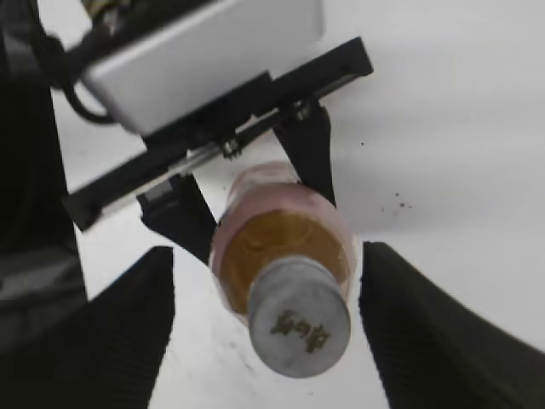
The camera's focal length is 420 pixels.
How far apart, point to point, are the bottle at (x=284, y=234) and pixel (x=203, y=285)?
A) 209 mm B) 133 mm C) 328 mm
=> A
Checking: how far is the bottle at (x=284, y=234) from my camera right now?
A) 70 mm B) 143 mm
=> B
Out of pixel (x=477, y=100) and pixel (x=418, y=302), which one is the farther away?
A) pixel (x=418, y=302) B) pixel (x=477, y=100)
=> B
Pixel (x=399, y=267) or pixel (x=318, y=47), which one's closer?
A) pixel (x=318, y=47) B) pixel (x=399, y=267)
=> B
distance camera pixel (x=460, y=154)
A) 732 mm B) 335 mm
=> B
